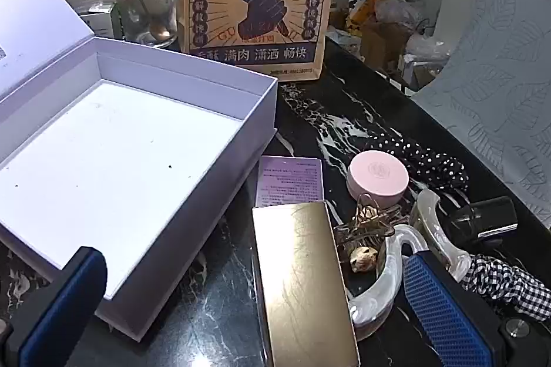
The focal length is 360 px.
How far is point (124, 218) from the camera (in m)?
0.256
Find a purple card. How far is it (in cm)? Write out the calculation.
Pixel: (289, 172)
Endpoints: (256, 181), (322, 177)
Size in the image = sqrt((322 - 256)**2 + (181 - 177)**2) = 66 px
True size ~ 5.1 cm
Distance from the camera = focal length * true size / size in the image = 360 * 5.1 / 66 = 27.8 cm
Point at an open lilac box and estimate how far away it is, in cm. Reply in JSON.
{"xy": [113, 159], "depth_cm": 30.0}
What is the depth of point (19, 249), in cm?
19.9
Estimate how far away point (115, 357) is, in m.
0.181
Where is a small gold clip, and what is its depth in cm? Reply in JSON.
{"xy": [372, 219], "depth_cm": 22.5}
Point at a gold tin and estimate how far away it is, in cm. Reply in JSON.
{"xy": [304, 289], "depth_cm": 17.7}
